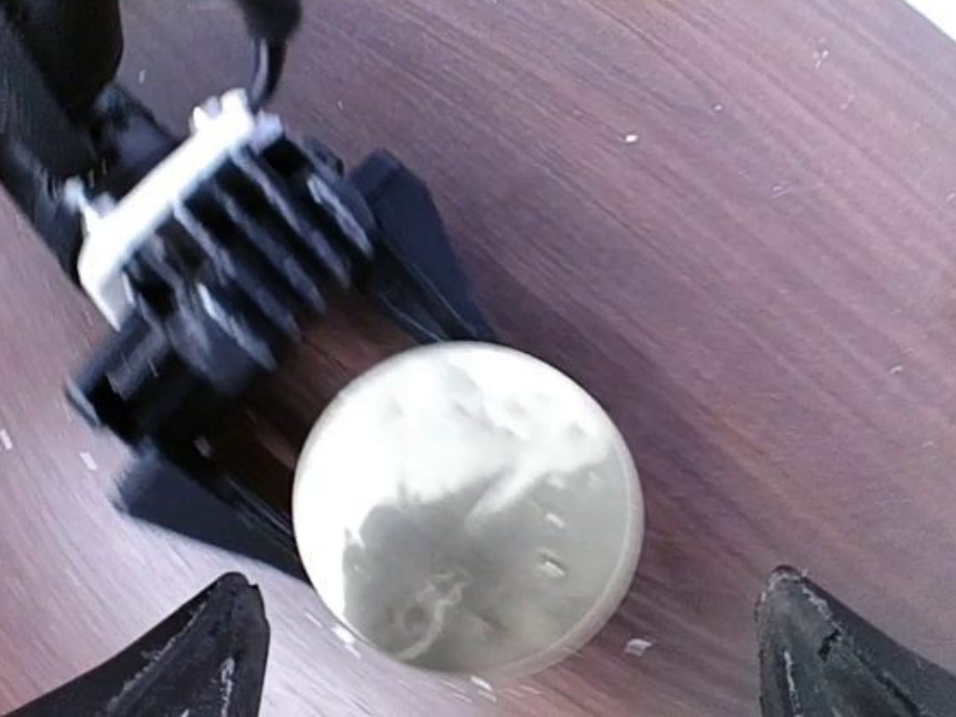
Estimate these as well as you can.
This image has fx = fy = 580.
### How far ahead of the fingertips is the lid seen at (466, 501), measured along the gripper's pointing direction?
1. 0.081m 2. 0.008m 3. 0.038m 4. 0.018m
3.

